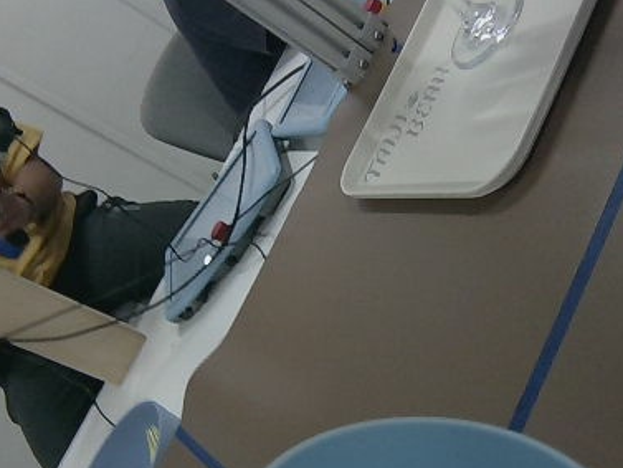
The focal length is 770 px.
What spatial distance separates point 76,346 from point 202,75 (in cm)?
76.5

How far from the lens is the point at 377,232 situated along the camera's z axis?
0.565 m

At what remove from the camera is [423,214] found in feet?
1.719

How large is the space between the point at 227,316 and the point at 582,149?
684 mm

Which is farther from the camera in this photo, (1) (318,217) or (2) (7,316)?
(2) (7,316)

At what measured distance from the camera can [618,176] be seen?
0.381 meters

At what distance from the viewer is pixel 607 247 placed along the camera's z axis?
1.191ft

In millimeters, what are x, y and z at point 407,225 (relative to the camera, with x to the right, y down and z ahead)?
(67, -6, 535)

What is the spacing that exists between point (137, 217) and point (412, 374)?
1.180m

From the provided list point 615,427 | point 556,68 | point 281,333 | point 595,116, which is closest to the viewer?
point 615,427

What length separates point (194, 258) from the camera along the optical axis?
117.1 cm

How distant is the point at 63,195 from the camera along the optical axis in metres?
1.730

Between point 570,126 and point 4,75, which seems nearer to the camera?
point 570,126

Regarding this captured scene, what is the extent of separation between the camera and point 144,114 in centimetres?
170.5

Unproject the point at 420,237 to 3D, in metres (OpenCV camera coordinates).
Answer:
(0.073, 0.002, 0.512)

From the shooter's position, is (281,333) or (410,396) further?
(281,333)

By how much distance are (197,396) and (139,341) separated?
621mm

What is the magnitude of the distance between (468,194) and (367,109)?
24.5 centimetres

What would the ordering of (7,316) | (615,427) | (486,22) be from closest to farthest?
(615,427) < (486,22) < (7,316)

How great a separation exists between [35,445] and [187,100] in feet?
2.545

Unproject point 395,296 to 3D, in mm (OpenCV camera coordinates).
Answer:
(55, 41, 502)

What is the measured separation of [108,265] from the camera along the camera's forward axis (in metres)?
1.546

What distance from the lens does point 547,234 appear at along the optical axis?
405mm
